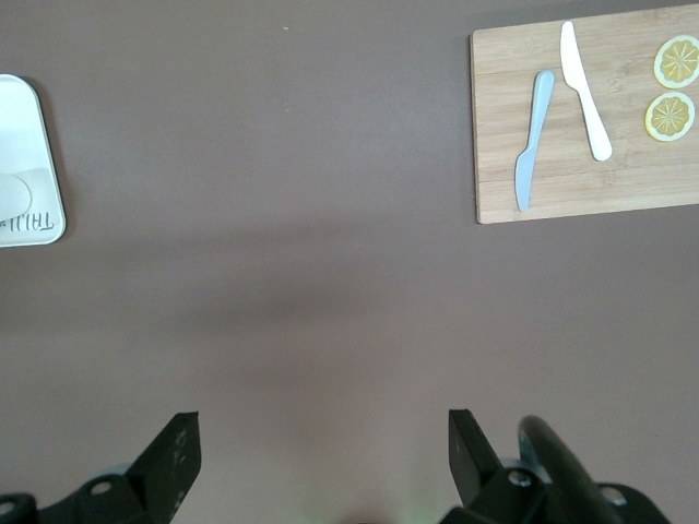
The depth at the spot at [443, 180] is 22.1 in.
The spot at [106, 433] and the spot at [465, 167] differ in depth, and the closer of them is the spot at [465, 167].
The distance between the lens and the spot at [110, 337] is 24.6 in.
The straight-line distance between the spot at [273, 346] and the spot at [465, 167] is 14.5 in.
The z-distance from the camera to the spot at [273, 346] is 24.4 in.
